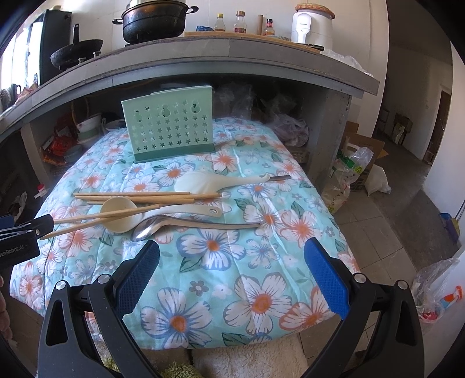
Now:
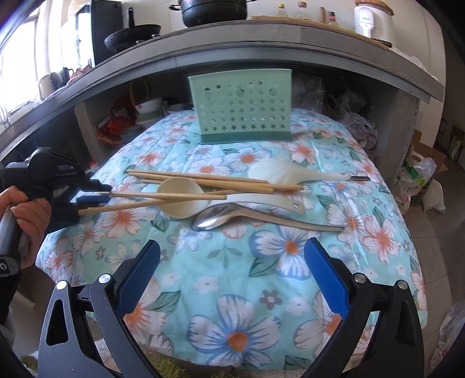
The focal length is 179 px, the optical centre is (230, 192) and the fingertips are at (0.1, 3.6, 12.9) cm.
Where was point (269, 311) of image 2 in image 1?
[199, 297]
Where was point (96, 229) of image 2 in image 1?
[55, 251]
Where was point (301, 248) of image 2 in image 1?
[221, 245]
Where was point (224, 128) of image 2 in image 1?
[154, 146]
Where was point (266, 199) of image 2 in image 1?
[187, 209]
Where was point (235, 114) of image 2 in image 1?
[163, 132]
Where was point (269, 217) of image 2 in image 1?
[191, 223]
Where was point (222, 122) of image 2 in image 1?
[151, 141]
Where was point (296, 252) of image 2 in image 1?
[217, 249]
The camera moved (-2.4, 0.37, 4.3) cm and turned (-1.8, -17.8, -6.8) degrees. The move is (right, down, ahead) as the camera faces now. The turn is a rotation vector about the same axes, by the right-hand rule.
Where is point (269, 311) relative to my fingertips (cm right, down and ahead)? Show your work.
Same point in image 1: (199, 297)
Lens distortion: too large to triangulate
Depth ≈ 11.2 cm
Right of the camera ≈ 3.0 cm
Down from the camera ≈ 9.1 cm
Offset = (right, down, depth) - fingertips = (3.0, 9.1, 11.2) - (0.1, 3.6, 12.9) = (2.9, 5.5, -1.7) cm
Between the fingers? no
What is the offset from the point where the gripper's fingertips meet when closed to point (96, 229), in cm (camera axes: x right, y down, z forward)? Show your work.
Same point in image 1: (55, 251)
Lens distortion: too large to triangulate
Depth ≈ 18.0 cm
Right of the camera ≈ -17.4 cm
Down from the camera ≈ 4.9 cm
Offset = (right, down, depth) - fingertips = (-17.4, 4.9, 18.0) - (0.1, 3.6, 12.9) = (-17.5, 1.3, 5.1) cm
Between the fingers? no
